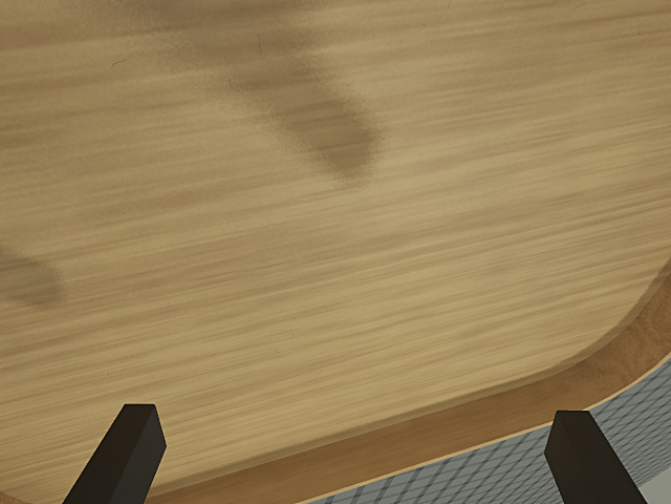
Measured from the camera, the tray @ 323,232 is 13.9 centimeters away.
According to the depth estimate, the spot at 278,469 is 23.9 centimeters from the camera.
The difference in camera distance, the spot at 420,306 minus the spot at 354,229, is 4.0 centimeters.
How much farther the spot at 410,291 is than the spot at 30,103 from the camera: 8.1 centimeters.
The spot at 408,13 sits 10.1 centimeters from the camera.
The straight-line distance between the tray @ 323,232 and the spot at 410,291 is 5.0 centimeters.
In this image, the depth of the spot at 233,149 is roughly 11.1 centimeters.
